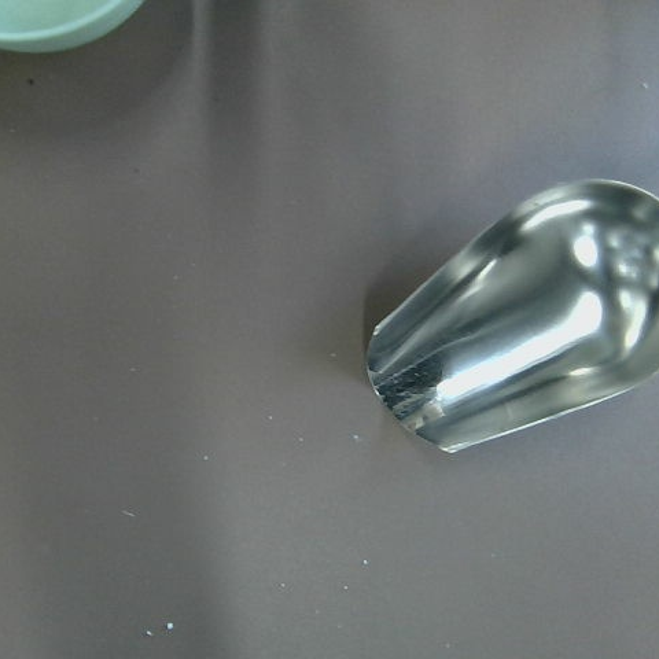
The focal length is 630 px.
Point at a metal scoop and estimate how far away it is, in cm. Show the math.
Location: (571, 301)
Endpoints: (520, 206), (588, 403)
Span in the image = √((588 - 520)² + (403 - 206)²) = 208 px
True span ≈ 9.5 cm
Depth = focal length × true span / span in the image = 630 × 9.5 / 208 = 28.8 cm
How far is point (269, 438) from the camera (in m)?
0.314
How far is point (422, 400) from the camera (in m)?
0.303
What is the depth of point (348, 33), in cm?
30.7
